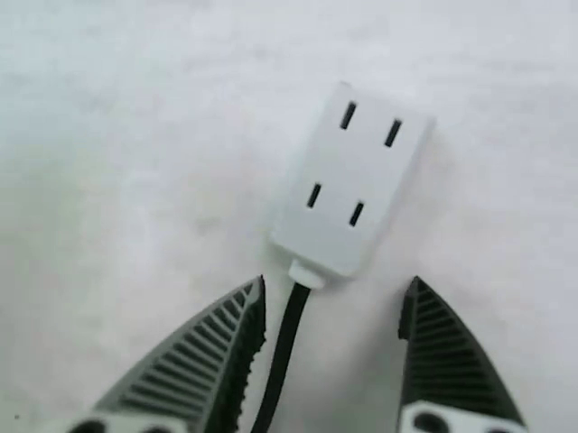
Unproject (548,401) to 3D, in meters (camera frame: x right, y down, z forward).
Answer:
(0.088, 0.062, 0.134)

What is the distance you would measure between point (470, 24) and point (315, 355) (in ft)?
0.40

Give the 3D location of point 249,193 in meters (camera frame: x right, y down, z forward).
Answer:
(-0.011, -0.007, 0.147)

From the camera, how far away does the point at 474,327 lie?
136 mm

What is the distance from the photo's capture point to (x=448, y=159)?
0.435 ft

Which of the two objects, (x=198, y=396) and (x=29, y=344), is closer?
(x=198, y=396)

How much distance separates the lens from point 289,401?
0.499 ft

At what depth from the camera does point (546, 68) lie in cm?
12.5

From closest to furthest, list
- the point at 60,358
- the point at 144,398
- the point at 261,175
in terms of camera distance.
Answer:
the point at 144,398 < the point at 261,175 < the point at 60,358

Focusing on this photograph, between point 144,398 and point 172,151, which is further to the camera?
point 172,151

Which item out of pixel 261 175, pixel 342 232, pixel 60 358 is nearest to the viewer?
pixel 342 232

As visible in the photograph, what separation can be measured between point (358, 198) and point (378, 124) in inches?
0.87

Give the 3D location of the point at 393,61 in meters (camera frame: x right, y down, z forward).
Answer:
(0.037, -0.049, 0.134)

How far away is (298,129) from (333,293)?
0.06m

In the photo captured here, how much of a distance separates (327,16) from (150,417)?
12.4 cm

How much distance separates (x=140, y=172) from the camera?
155mm

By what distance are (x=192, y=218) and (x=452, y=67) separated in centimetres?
10.2

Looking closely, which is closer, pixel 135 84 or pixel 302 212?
pixel 302 212

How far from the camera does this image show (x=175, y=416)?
8.0 cm

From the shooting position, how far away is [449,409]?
80 mm

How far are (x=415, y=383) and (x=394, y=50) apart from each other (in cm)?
10.0

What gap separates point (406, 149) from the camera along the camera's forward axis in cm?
11.9

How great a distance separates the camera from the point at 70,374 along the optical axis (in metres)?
0.17
